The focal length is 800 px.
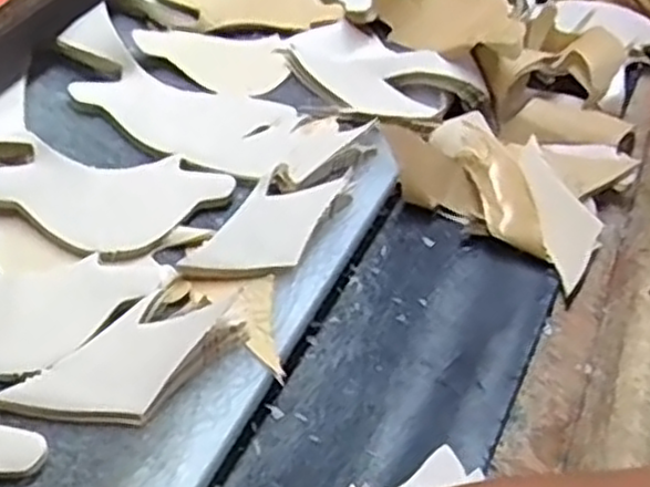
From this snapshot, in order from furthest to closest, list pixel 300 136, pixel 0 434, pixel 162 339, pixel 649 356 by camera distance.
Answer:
pixel 300 136, pixel 649 356, pixel 162 339, pixel 0 434

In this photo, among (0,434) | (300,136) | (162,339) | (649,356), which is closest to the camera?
(0,434)

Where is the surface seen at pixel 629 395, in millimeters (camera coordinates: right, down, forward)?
(184, 93, 503)

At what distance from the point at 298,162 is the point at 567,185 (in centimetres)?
22.4

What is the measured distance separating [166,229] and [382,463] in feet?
0.665

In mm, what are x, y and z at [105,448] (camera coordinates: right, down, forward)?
(-121, 113, 429)

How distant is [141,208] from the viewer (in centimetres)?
52.4

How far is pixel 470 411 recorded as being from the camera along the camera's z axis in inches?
20.45

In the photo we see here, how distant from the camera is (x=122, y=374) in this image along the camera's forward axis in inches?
17.50

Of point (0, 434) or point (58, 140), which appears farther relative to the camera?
point (58, 140)

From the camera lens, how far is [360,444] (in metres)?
0.502

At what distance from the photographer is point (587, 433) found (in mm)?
508

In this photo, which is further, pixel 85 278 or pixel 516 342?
pixel 516 342

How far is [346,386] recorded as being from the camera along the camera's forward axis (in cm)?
52.9

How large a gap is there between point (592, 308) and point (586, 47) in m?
0.289

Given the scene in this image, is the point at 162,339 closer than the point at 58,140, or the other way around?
the point at 162,339

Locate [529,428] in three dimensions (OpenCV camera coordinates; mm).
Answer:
(129, 118, 520)

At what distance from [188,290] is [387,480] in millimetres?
170

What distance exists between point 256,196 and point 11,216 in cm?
16.3

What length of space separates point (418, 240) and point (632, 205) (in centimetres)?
18.4

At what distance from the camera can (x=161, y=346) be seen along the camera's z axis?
45.4 centimetres

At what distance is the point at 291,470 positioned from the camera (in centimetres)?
48.3

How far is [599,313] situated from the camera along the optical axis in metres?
0.591
